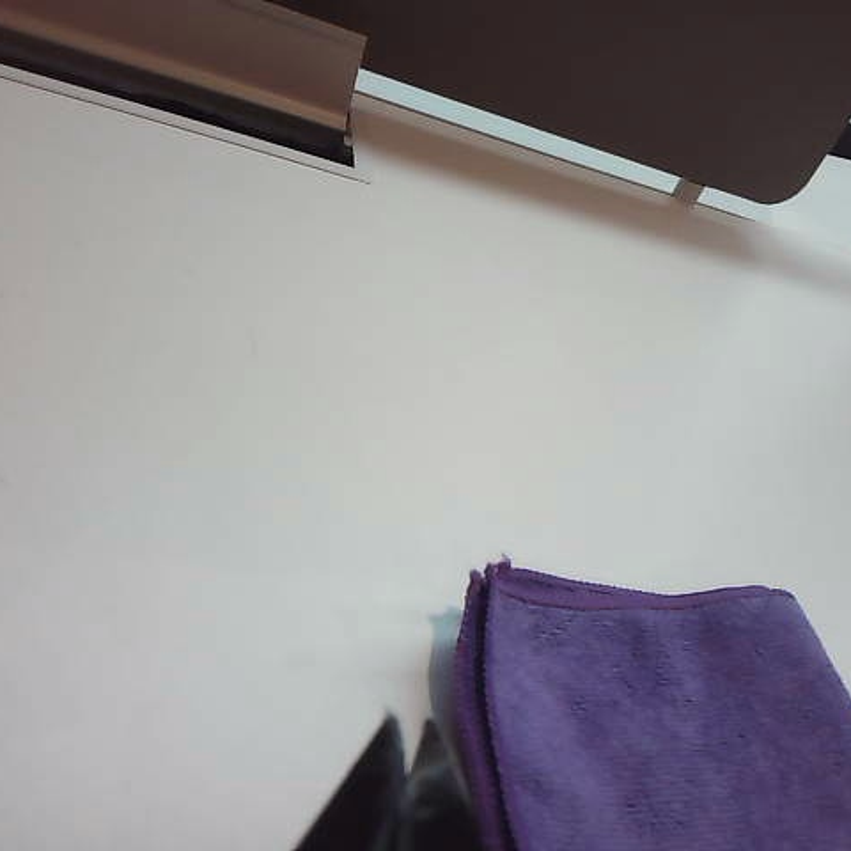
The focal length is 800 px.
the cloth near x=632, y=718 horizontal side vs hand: right
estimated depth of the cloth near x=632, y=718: 26.9 centimetres
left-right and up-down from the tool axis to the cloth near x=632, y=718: right 5.6 centimetres, then down 13.6 centimetres
